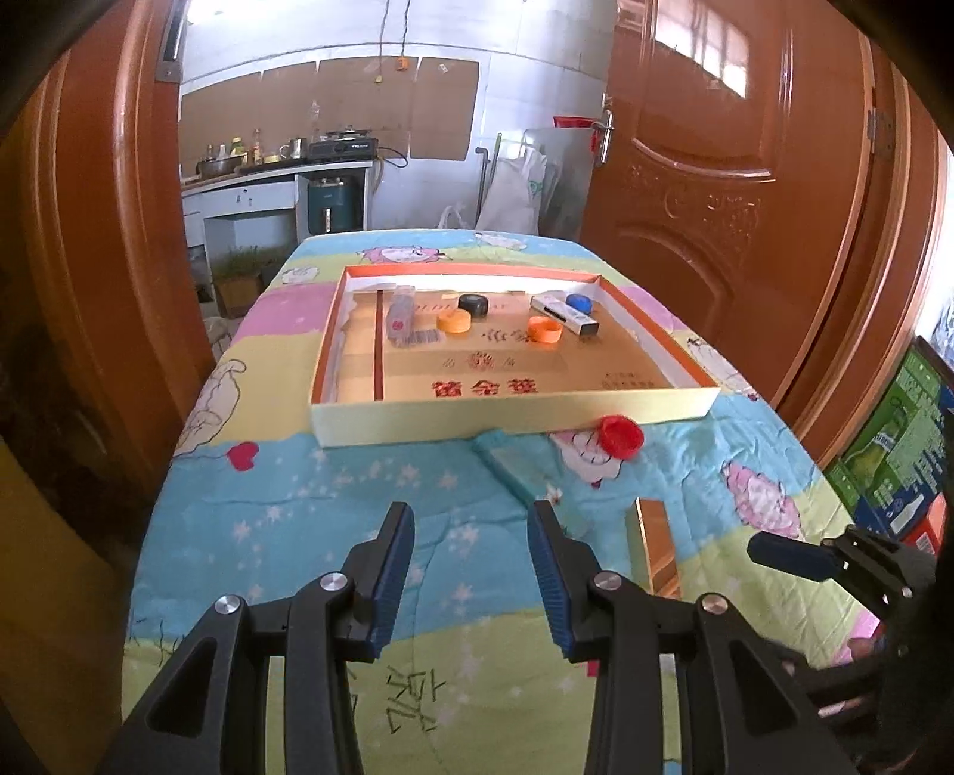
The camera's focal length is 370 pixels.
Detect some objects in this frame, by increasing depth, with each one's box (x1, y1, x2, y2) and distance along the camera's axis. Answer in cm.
brown rectangular box: [627, 498, 681, 599]; 15.6 cm
red bottle cap: [597, 415, 645, 460]; 23.4 cm
clear plastic bottle: [385, 286, 416, 346]; 28.5 cm
orange bottle cap: [436, 308, 472, 334]; 30.1 cm
orange bottle cap: [528, 316, 563, 343]; 30.4 cm
black bottle cap: [458, 294, 489, 318]; 33.8 cm
blue bottle cap: [566, 294, 593, 315]; 37.2 cm
black gas stove: [307, 127, 379, 163]; 117.2 cm
white plastic bag: [476, 148, 546, 235]; 133.5 cm
brown rectangular box: [215, 274, 264, 318]; 150.4 cm

